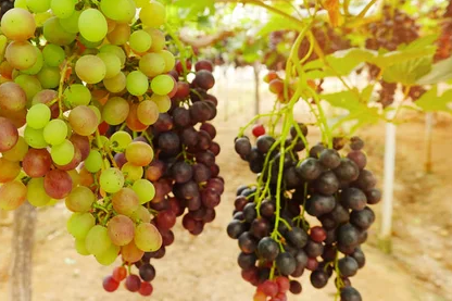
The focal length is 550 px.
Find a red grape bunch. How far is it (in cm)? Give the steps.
Position in the image: (179, 168)
Opposite edges: (147, 295), (205, 60)
Span in the image = sqrt((205 - 147)^2 + (295 - 60)^2) = 242 px
Physical span ≈ 27.8 cm
Distance = focal length * physical span / span in the image = 550 * 27.8 / 242 = 63.2 cm
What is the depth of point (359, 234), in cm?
66.4
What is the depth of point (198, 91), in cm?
65.0
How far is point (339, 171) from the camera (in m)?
0.646
